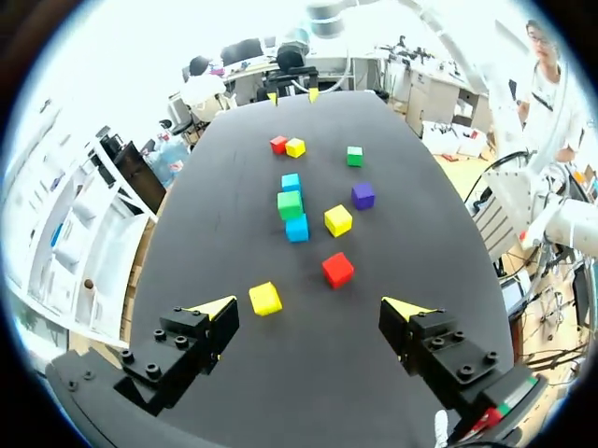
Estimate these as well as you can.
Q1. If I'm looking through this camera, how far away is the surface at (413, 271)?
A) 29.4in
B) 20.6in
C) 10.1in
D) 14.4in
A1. C

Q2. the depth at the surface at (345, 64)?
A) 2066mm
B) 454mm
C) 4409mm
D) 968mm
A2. A

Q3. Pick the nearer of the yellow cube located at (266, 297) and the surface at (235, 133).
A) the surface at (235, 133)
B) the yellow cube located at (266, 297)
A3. B

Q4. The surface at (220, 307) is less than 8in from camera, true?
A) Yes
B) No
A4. A

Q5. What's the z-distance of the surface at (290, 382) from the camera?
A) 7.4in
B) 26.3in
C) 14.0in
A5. A

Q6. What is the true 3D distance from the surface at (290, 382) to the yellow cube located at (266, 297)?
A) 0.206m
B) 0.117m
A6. B

